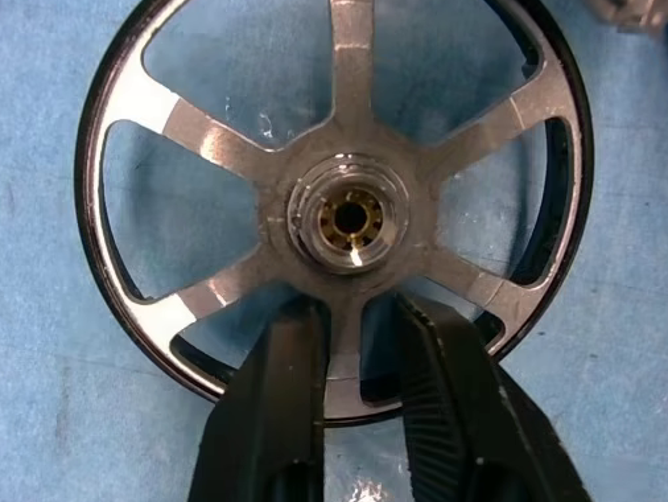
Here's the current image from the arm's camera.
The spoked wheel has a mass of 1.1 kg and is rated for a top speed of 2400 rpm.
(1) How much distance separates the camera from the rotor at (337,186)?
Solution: 8.9 centimetres.
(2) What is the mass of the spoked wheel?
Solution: The spoked wheel has a mass of 1.1 kg.
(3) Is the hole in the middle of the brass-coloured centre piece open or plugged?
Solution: The hole looks open, with nothing plugging it.
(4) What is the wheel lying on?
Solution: A blue surface
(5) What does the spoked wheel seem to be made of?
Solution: Grey metal
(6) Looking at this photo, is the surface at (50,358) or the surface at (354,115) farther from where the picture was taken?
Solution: The surface at (50,358).
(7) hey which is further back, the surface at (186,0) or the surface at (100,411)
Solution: The surface at (100,411).
